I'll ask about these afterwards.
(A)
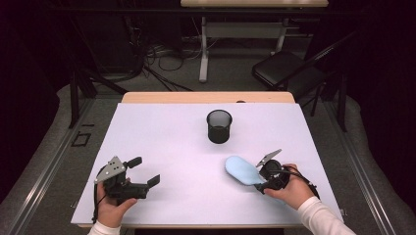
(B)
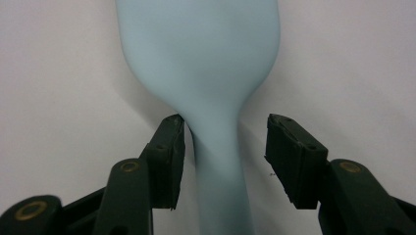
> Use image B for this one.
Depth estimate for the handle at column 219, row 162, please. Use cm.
8
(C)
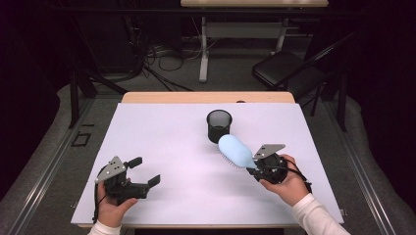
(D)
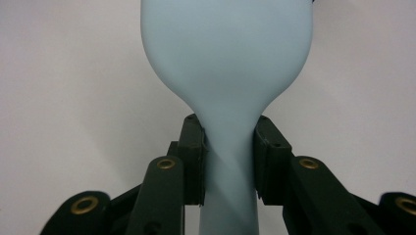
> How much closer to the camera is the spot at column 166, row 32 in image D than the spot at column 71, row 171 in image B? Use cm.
5
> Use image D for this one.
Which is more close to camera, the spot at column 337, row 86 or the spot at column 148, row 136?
spot at column 148, row 136
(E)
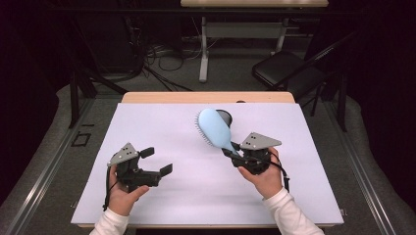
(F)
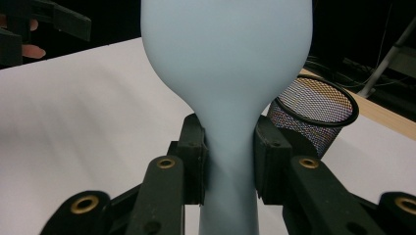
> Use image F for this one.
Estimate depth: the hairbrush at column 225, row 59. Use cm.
8
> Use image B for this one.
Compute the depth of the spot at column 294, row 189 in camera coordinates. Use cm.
7
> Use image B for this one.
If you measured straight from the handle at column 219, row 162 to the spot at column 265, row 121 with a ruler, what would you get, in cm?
6
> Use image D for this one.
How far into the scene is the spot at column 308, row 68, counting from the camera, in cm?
22
